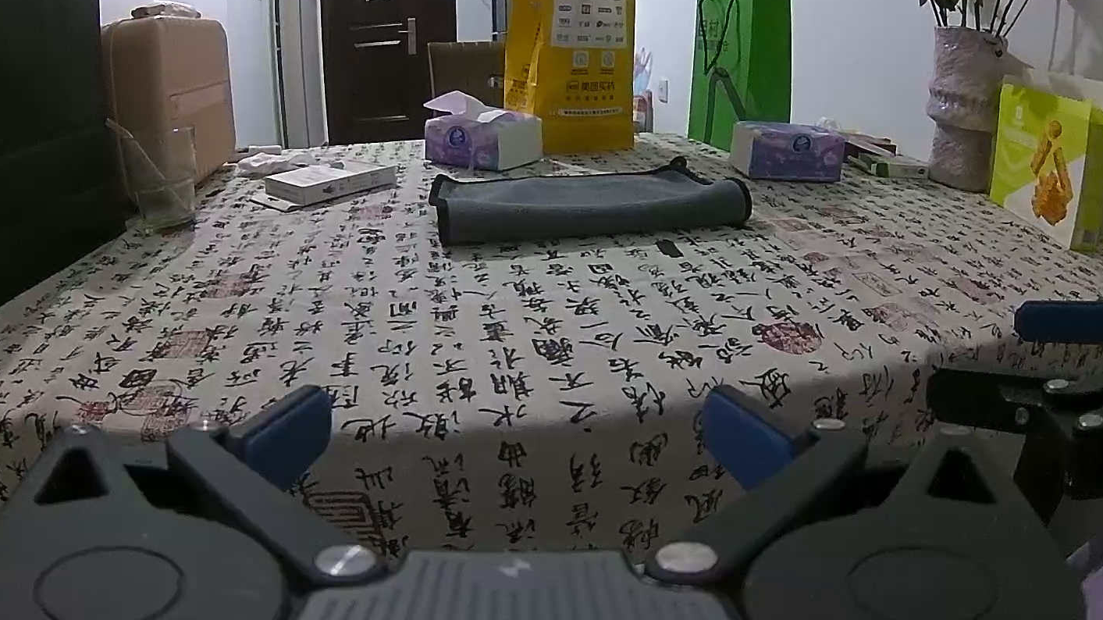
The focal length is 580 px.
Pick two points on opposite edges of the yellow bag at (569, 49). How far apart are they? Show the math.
Actual span ≈ 19.4 cm
Endpoints: (506, 48), (633, 50)
Span in the image = √((633 − 506)² + (50 − 48)²) = 127 px
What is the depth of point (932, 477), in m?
0.064
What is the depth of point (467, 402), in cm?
27.8
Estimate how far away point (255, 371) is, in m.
0.300
